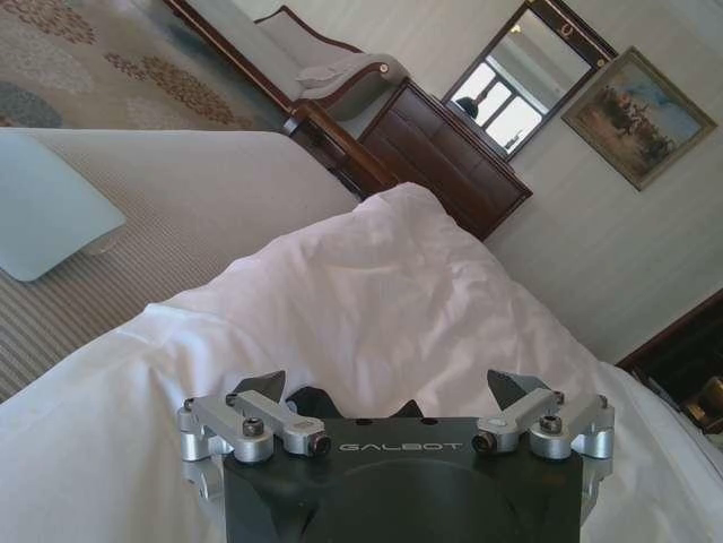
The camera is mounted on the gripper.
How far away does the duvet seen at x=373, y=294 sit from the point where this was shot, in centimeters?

approx. 67.0 centimeters

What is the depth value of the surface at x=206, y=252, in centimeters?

approx. 77.8 centimeters

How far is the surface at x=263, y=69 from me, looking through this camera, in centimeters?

approx. 289.1 centimeters

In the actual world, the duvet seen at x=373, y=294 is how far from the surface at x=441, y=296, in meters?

approx. 0.291 meters

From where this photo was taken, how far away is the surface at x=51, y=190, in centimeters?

approx. 55.3 centimeters

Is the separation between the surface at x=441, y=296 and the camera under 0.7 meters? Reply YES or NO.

NO

